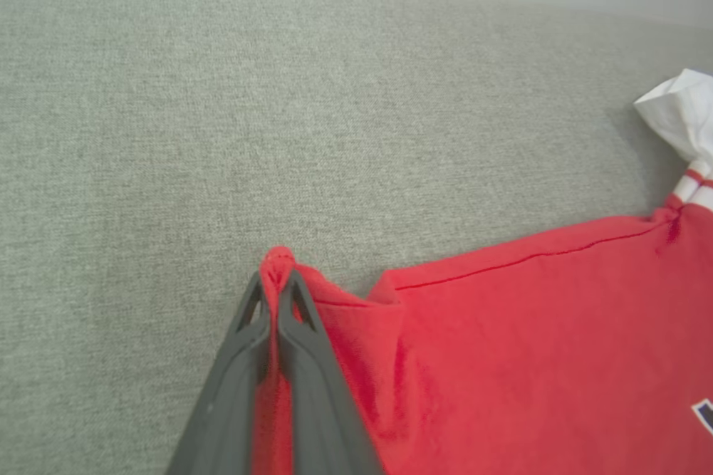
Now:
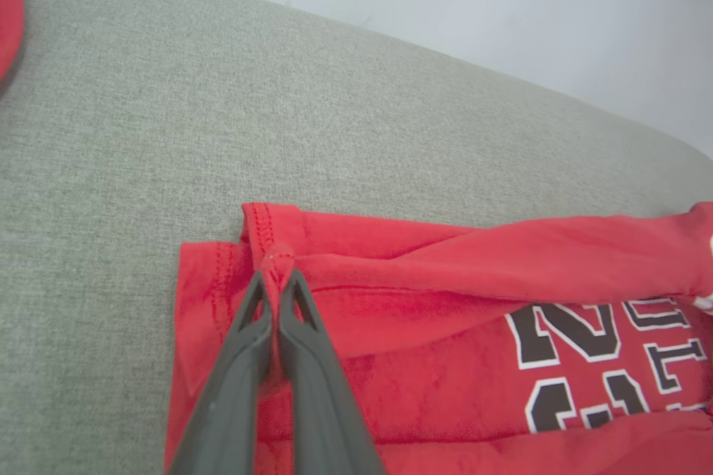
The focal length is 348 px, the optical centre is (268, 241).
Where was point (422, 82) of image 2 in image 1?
[477, 139]
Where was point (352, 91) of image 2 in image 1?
[364, 207]
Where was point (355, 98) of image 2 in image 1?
[369, 223]
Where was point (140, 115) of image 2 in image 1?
[23, 400]
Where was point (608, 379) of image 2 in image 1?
out of view
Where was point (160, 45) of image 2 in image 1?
[40, 215]
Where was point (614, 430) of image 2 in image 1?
out of view
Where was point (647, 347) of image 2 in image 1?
out of view
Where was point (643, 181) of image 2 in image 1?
out of view
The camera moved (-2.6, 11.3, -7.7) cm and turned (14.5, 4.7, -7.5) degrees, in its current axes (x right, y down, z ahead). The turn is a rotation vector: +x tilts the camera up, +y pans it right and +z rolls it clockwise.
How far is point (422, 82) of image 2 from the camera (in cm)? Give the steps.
In image 1: (477, 139)
Lens distortion: small
With the camera's turn undone = (477, 139) rotated by (-14.5, -4.7, 7.5) degrees = (439, 256)
Shift in y = 256 - 82 = 174 px
Pixels from centre = 256 - 241 = 15 px
Depth = (focal length * move down - pixels from centre * move ahead) / shift = (348 * 11.3 - 15 * (-7.7)) / 174 = (3932.4 - (-115.5)) / 174 = 4047.9 / 174 = 23.3 cm
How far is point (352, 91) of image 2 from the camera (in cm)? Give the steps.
In image 1: (364, 207)
Lens distortion: small
With the camera's turn undone = (364, 207) rotated by (-14.5, -4.7, 7.5) degrees = (333, 306)
Shift in y = 306 - 91 = 215 px
Pixels from centre = 306 - 241 = 65 px
Depth = (focal length * move down - pixels from centre * move ahead) / shift = (348 * 11.3 - 65 * (-7.7)) / 215 = (3932.4 - (-500.5)) / 215 = 4432.9 / 215 = 20.6 cm
